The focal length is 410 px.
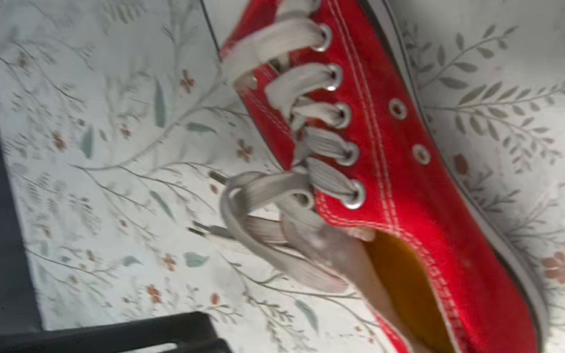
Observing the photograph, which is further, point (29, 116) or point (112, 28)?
point (29, 116)

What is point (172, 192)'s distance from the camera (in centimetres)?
33.2

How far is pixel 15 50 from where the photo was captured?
0.445 meters

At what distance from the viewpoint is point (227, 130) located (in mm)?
282

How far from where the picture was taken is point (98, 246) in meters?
0.426

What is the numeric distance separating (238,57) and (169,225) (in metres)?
0.196

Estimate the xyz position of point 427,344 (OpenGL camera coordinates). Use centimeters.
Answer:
(6.0, -6.5, -15.5)

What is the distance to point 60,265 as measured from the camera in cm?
48.9

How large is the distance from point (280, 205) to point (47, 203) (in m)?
0.384

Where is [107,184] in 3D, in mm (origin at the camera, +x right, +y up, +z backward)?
(-148, -10, -390)

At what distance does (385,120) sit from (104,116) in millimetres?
284

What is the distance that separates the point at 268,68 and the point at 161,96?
0.524 ft

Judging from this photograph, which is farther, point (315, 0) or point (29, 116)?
point (29, 116)

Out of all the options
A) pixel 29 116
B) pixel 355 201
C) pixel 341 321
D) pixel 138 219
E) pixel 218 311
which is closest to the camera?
pixel 355 201

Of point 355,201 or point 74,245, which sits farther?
point 74,245

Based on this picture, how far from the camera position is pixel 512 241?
0.173 meters

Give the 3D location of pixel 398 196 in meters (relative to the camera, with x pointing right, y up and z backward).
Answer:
(0.042, -0.007, -0.142)

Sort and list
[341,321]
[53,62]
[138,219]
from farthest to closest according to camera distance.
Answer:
[53,62], [138,219], [341,321]

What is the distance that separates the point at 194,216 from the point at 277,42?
0.594 feet

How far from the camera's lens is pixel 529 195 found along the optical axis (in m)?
0.166

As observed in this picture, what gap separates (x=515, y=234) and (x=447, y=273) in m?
0.063

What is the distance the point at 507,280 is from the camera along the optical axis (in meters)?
0.143

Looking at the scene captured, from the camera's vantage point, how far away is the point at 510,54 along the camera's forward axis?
16.5 centimetres
